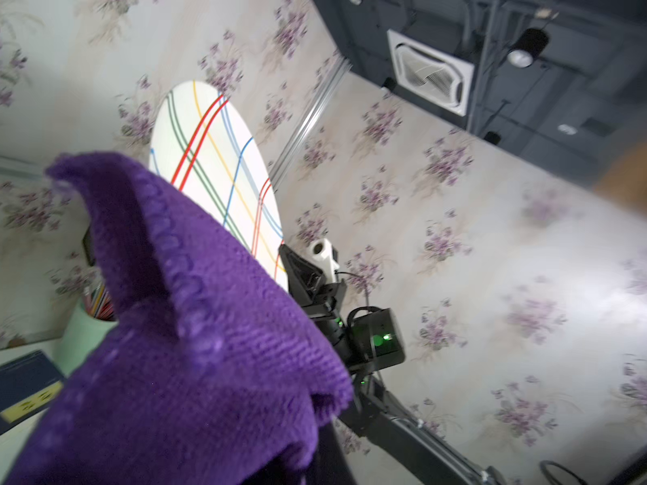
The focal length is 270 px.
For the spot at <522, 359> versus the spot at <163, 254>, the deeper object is the spot at <522, 359>.
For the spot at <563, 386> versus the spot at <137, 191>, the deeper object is the spot at <563, 386>.
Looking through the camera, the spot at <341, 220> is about 860 millimetres away.
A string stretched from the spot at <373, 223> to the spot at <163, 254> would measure 787 millimetres.
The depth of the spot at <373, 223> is 823 millimetres.
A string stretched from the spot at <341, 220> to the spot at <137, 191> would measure 805 millimetres.
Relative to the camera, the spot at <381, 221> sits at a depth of 817 millimetres.
